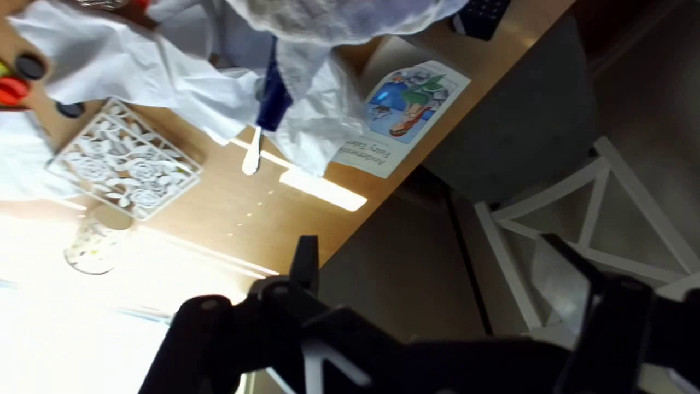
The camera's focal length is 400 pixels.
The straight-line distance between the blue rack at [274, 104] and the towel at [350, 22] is 7.9 cm.
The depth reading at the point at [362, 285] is 103.6 cm.
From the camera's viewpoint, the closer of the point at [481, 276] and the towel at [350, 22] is the towel at [350, 22].
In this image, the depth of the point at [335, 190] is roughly 68.6 cm.
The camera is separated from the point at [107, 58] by 48.7 cm.
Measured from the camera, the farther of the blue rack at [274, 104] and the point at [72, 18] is the point at [72, 18].
